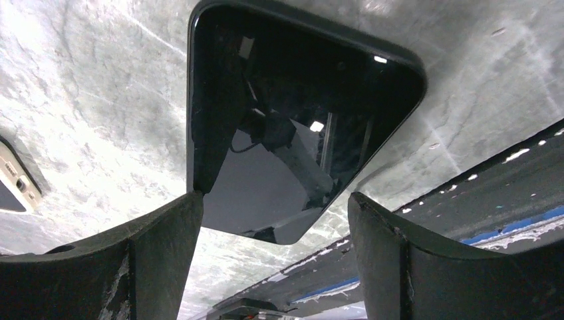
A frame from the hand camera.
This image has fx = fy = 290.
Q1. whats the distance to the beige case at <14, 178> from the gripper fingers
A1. I'd put it at 13.7 cm.

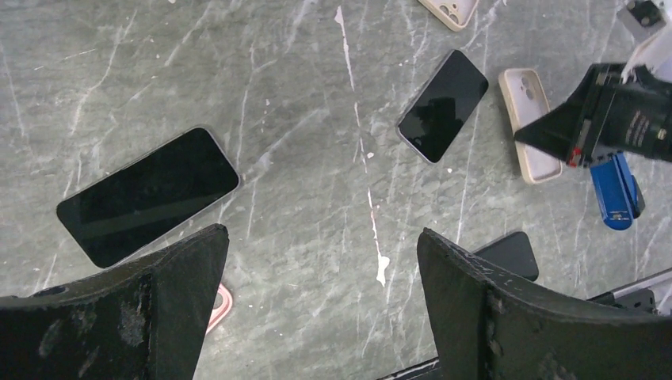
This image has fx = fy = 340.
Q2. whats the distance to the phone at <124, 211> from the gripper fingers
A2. I'd put it at 24.2 cm.

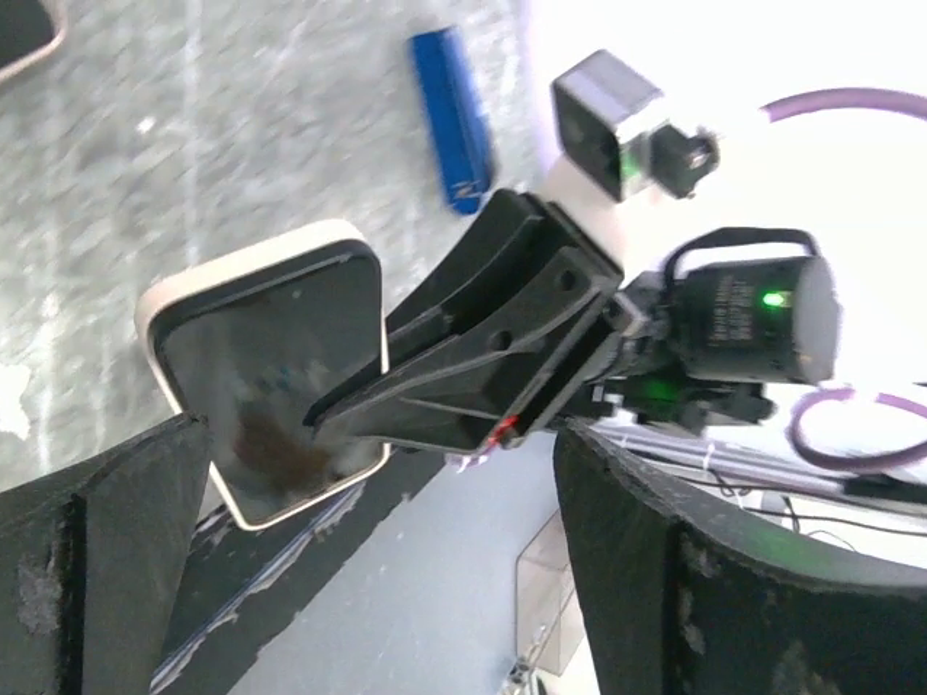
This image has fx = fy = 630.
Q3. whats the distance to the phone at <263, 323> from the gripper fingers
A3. I'd put it at 5.7 cm.

